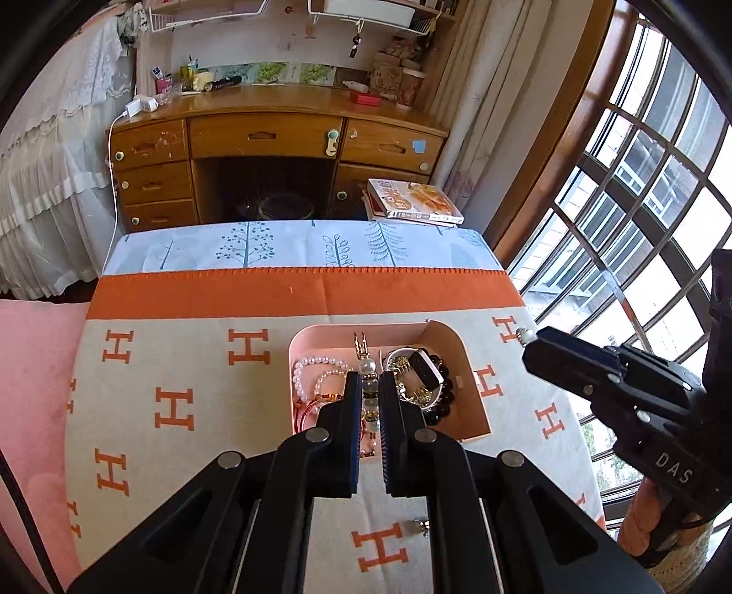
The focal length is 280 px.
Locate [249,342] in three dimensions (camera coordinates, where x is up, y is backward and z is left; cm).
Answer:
(-3.5, -28.7, 12.5)

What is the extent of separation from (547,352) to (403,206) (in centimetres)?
65.4

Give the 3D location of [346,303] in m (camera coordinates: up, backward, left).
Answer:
(0.008, -0.345, 0.022)

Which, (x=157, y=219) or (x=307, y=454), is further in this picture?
(x=157, y=219)

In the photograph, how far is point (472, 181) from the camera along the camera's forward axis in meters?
0.885

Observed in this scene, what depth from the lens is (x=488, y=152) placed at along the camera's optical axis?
77.7 centimetres

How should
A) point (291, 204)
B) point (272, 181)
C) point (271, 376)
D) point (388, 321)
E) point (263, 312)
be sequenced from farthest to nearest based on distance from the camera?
point (291, 204) > point (272, 181) > point (388, 321) > point (263, 312) > point (271, 376)

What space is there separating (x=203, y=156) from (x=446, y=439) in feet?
3.279

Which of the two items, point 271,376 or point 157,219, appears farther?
point 157,219

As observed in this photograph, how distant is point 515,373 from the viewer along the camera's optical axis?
33.4 cm

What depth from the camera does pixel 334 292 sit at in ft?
1.153

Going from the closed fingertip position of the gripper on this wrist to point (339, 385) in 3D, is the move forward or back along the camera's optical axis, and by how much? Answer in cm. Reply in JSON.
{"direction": "forward", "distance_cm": 14.8}

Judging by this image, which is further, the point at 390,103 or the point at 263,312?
the point at 390,103

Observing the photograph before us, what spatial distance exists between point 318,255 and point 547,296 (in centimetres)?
150.8

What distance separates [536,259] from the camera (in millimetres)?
922

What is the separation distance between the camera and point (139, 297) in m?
0.281

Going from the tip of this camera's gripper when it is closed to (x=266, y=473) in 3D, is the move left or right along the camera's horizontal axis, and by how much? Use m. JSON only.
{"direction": "left", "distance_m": 0.027}

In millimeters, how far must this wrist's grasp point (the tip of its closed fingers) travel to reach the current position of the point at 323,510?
166

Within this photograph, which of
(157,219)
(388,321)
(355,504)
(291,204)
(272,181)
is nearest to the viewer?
(355,504)

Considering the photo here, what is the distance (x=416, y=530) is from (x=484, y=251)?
1.523 feet

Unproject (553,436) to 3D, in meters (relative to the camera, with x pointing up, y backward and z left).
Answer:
(-0.169, -0.286, -0.253)

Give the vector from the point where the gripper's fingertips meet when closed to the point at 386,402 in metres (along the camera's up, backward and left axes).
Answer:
(0.001, 0.033, -0.008)

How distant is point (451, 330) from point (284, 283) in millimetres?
209

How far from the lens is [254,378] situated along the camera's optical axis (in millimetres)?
265

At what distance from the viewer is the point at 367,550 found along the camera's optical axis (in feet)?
0.607

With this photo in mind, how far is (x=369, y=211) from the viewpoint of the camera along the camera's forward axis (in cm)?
75.2

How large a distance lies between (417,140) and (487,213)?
13.49 inches
